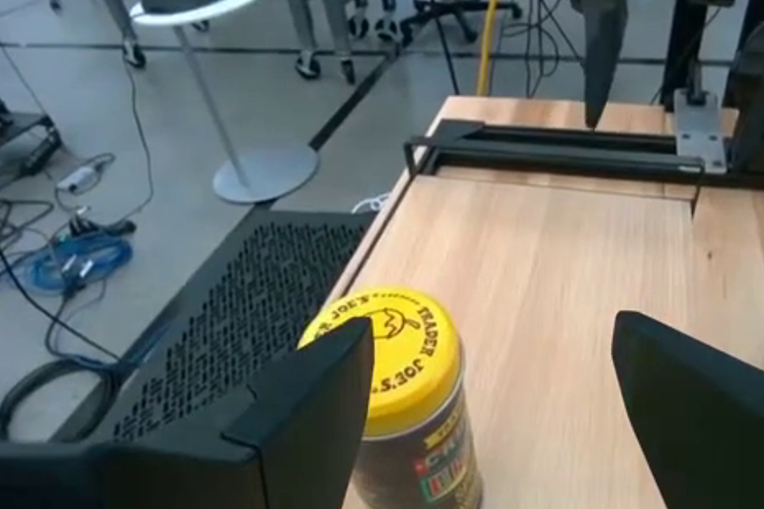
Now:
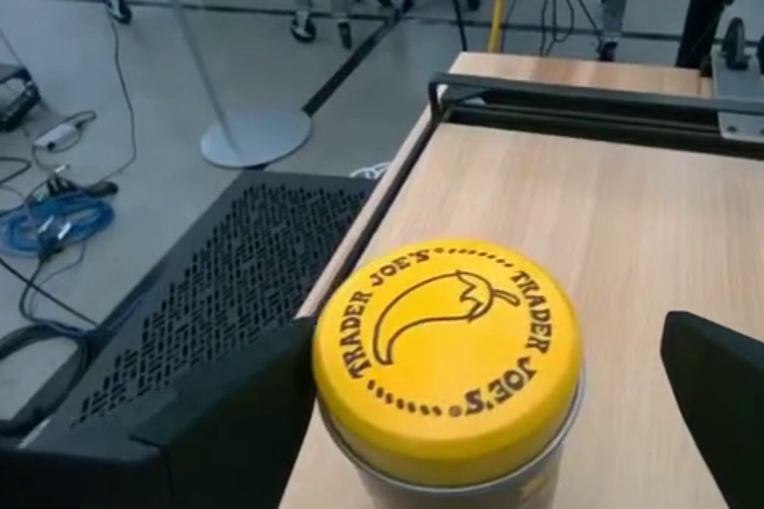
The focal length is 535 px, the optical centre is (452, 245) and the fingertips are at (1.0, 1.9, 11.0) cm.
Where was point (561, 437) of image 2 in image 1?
[445, 407]
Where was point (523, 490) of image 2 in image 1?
[426, 442]
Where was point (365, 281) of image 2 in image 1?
[328, 315]
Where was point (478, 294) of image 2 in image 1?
[395, 322]
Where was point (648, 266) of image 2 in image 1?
[578, 293]
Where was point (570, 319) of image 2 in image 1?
[450, 336]
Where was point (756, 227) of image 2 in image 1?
[668, 257]
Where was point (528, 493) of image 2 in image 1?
[432, 445]
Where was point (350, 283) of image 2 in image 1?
[320, 316]
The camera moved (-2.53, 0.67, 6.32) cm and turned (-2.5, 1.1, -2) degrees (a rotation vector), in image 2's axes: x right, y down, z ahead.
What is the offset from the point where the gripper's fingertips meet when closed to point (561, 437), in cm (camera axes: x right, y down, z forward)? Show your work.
Match in image 1: (445, 407)
Lens distortion: small
With the camera's turn undone = (445, 407) rotated by (2.5, -1.1, 2) degrees = (430, 381)
Shift in x = 430 − 561 = -131 px
Pixels from centre = 430 − 452 = -22 px
Depth = (focal length × move right − pixels from centre × move ahead) ÷ shift = (535 × (-2.53) − (-22) × 6.32) ÷ (-131) = (-1353.55 − (-139.04)) ÷ (-131) = -1214.51 ÷ (-131) = 9.3 cm
Right of the camera = (x − centre x) × depth ÷ focal length = (561 − 452) × 9.3 ÷ 535 = 1.9 cm
Down from the camera = (y − centre y) × depth ÷ focal length = (437 − 245) × 9.3 ÷ 535 = 3.3 cm
From the fingertips = (right, down, depth) − fingertips = (1.9, 3.3, 9.3) − (1.0, 1.9, 11.0) = (0.9, 1.4, -1.7) cm
Would closing now pinch that exact spot? yes
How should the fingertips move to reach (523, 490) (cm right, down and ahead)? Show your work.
Match in image 1: (426, 442)
Lens distortion: small
With the camera's turn undone = (426, 442) rotated by (2.5, -1.1, 2) degrees = (410, 415)
Shift in x = 410 − 523 = -113 px
Pixels from centre = 410 − 452 = -42 px
Depth = (focal length × move right − pixels from centre × move ahead) ÷ shift = (535 × (-2.53) − (-42) × 6.32) ÷ (-113) = (-1353.55 − (-265.44)) ÷ (-113) = -1088.11 ÷ (-113) = 9.6 cm
Right of the camera = (x − centre x) × depth ÷ focal length = (523 − 452) × 9.6 ÷ 535 = 1.3 cm
Down from the camera = (y − centre y) × depth ÷ focal length = (490 − 245) × 9.6 ÷ 535 = 4.4 cm
From the fingertips = (right, down, depth) − fingertips = (1.3, 4.4, 9.6) − (1.0, 1.9, 11.0) = (0.3, 2.5, -1.4) cm
Would closing now pinch that exact spot? no
